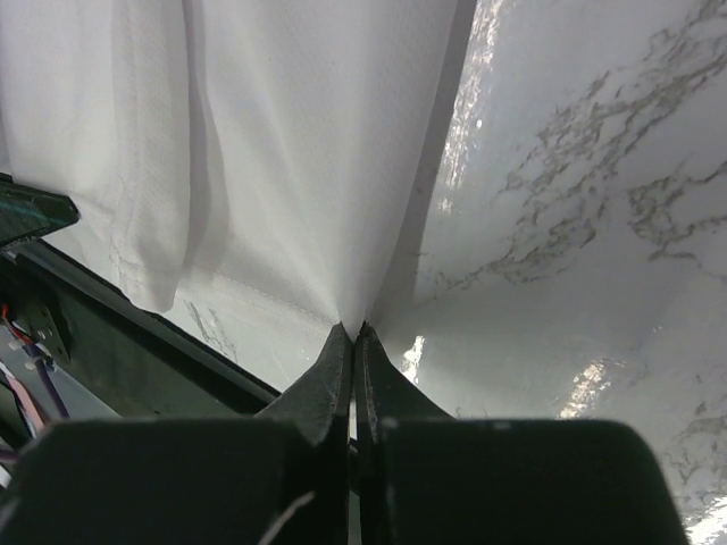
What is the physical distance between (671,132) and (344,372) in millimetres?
82

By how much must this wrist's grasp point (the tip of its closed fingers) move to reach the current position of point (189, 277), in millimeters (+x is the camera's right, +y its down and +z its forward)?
(-78, -19, 56)

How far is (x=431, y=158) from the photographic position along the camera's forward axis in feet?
0.367

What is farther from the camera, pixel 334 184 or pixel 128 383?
pixel 128 383

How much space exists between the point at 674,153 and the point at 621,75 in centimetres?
1.8

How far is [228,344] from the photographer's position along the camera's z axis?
21.6cm

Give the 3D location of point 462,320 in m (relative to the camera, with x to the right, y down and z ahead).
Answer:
(0.030, 0.014, 0.131)

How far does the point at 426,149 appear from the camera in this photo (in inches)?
4.38

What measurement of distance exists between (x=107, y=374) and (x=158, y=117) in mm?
247

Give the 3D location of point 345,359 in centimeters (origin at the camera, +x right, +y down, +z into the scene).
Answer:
(-0.4, 2.1, 11.1)

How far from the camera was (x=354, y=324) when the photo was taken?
14.7 cm

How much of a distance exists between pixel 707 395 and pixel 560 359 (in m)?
0.032

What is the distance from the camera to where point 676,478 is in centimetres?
11.7

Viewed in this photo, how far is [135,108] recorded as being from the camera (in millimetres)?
155

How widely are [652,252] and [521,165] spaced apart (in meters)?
0.033

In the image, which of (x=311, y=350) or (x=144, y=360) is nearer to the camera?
(x=311, y=350)

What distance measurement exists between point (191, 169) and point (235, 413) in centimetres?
13.5

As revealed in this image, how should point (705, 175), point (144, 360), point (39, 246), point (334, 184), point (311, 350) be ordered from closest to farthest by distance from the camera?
point (705, 175) → point (334, 184) → point (311, 350) → point (144, 360) → point (39, 246)

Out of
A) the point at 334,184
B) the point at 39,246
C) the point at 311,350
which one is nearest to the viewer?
the point at 334,184

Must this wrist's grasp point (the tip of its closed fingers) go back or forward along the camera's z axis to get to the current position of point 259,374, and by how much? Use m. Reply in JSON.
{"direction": "forward", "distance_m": 0.065}

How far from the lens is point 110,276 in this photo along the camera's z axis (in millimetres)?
255

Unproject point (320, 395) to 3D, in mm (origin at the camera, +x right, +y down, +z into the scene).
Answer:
(-8, 24, 87)

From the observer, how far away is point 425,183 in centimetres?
11.6

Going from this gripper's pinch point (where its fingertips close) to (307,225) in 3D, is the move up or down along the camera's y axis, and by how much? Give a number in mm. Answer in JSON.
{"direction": "up", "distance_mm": 36}

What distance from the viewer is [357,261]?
13.8 cm

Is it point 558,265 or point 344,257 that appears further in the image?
point 344,257

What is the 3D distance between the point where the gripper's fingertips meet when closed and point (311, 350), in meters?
0.037
